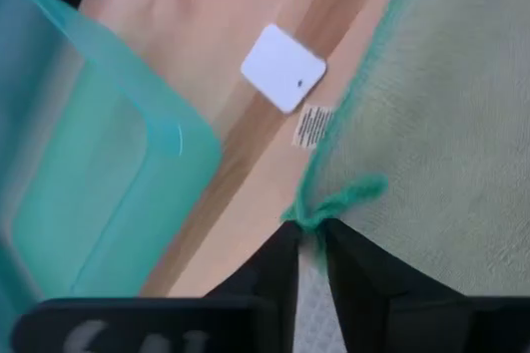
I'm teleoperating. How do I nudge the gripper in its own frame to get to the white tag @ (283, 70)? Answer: 0.8 centimetres to the left; 5.0 centimetres up; 10.3 centimetres forward
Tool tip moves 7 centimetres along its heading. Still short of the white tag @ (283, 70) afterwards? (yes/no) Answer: yes
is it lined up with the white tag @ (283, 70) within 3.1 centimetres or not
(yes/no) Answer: no
